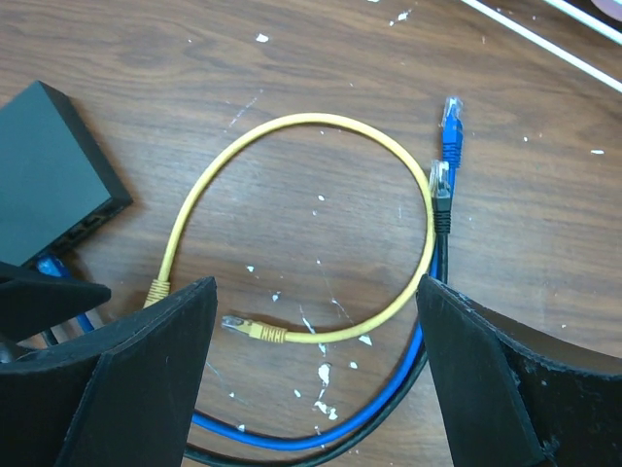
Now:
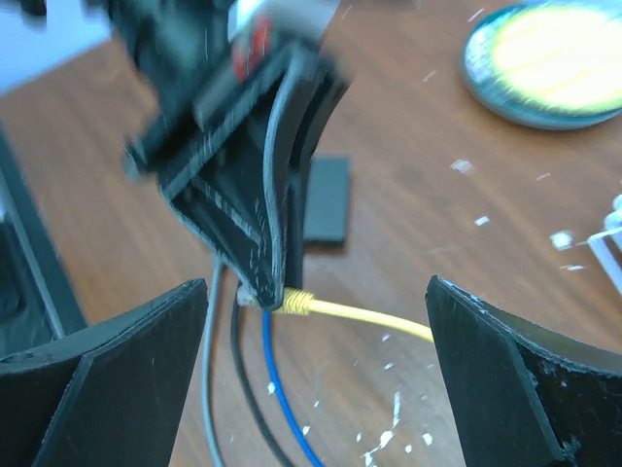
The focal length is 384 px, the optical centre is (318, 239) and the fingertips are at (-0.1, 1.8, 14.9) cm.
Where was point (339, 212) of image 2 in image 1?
[85, 165]
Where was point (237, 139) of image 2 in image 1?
out of view
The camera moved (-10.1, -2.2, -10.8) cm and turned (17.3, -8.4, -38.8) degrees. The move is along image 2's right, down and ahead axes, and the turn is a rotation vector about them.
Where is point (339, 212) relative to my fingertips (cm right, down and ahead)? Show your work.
In image 1: (85, 165)
Lens distortion: small
Corrected for the turn = (85, 165) rotated by (-17.3, 8.4, 38.8) degrees = (213, 177)
Disparity in x = 213 - 339 = -126 px
Pixels from centre = 213 - 318 = -105 px
Depth = (focal length * move right - pixels from centre * move ahead) / disparity = (384 * (-10.1) - (-105) * (-10.8)) / (-126) = (-3878.4 - 1134) / (-126) = -5012.4 / (-126) = 39.8 cm
Right of the camera = (x - centre x) * depth / focal length = (339 - 318) * 39.8 / 384 = 2.2 cm
Down from the camera = (y - centre y) * depth / focal length = (212 - 239) * 39.8 / 384 = -2.8 cm
From the fingertips = (right, down, depth) - fingertips = (2.2, -2.8, 39.8) - (-0.1, 1.8, 14.9) = (2.3, -4.6, 24.9) cm
Is that point where the fingertips would close? no
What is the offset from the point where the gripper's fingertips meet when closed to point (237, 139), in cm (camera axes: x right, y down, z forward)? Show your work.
In image 1: out of view, so can't triangulate
Estimated depth ≈ 16.7 cm
Right of the camera = (x - centre x) * depth / focal length = (237 - 318) * 16.7 / 384 = -3.5 cm
Down from the camera = (y - centre y) * depth / focal length = (139 - 239) * 16.7 / 384 = -4.3 cm
From the fingertips = (right, down, depth) - fingertips = (-3.5, -4.3, 16.7) - (-0.1, 1.8, 14.9) = (-3.4, -6.1, 1.8) cm
Is that point where the fingertips would close? no
